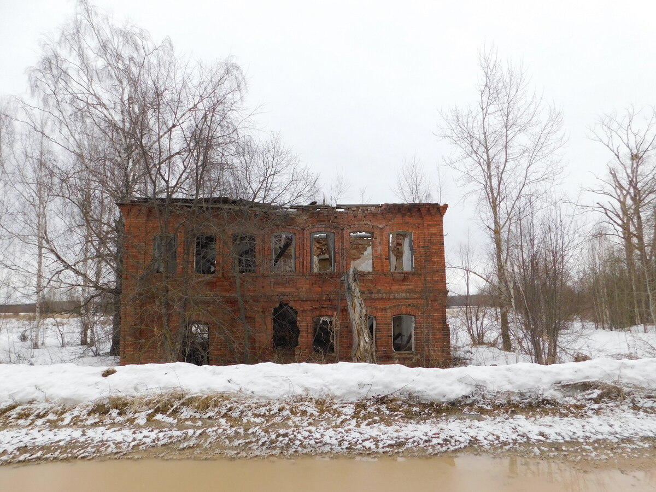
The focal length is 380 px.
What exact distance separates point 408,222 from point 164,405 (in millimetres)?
10585

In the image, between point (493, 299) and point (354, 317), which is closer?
point (354, 317)

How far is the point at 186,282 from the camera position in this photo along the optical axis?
37.7 ft

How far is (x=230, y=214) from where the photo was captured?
1295cm

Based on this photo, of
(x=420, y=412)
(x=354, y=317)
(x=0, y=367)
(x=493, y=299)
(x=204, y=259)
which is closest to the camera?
(x=420, y=412)

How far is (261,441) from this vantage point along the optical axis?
15.9 feet

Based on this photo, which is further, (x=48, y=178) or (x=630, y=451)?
(x=48, y=178)

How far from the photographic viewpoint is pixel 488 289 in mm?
21719

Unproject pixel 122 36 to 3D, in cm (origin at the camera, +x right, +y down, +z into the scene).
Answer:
(-681, -696, 1266)

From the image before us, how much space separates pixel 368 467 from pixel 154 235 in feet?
37.1

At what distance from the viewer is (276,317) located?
15.9 meters

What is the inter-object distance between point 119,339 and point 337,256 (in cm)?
790

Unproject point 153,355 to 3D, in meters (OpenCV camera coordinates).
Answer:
(-5.70, 3.57, 12.48)

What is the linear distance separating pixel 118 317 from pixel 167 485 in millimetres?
10977

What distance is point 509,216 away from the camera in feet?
51.6

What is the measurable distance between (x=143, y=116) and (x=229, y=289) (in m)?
6.12

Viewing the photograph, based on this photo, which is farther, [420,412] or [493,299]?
[493,299]

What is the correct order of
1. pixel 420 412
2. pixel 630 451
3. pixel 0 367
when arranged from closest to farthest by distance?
pixel 630 451
pixel 420 412
pixel 0 367

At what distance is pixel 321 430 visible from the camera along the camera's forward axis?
16.6 feet

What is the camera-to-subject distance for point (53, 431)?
16.9 ft

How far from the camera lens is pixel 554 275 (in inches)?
394

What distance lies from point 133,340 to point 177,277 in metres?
2.27

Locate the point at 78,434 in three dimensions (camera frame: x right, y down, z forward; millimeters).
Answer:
(-3305, 2501, 5051)
